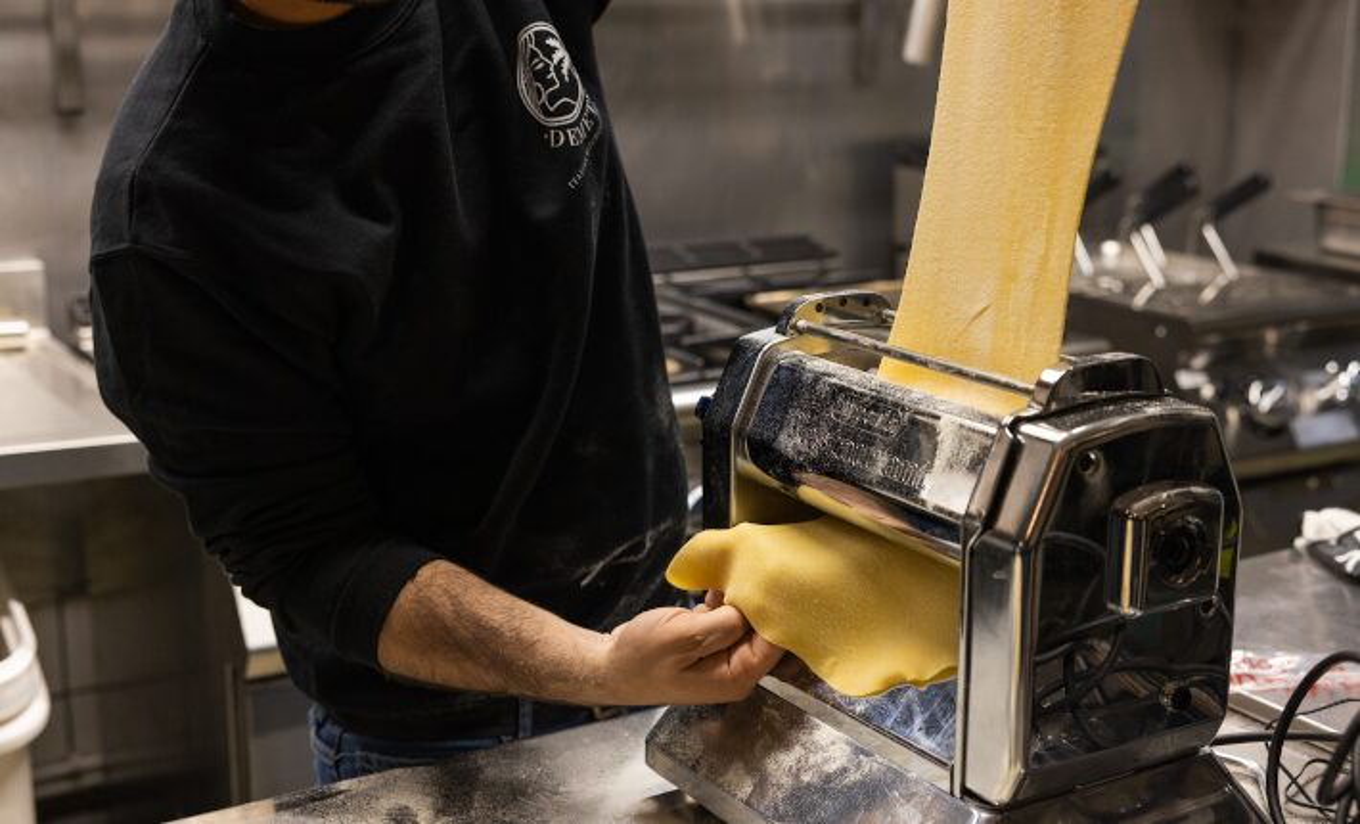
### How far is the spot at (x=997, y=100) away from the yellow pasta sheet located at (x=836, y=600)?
Roughly 38cm in a straight line.

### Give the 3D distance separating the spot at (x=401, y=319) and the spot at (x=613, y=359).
It comes to 23cm.

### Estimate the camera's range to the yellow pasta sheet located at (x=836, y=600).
Roughly 185cm.

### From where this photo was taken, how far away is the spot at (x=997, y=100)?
179cm, roughly.

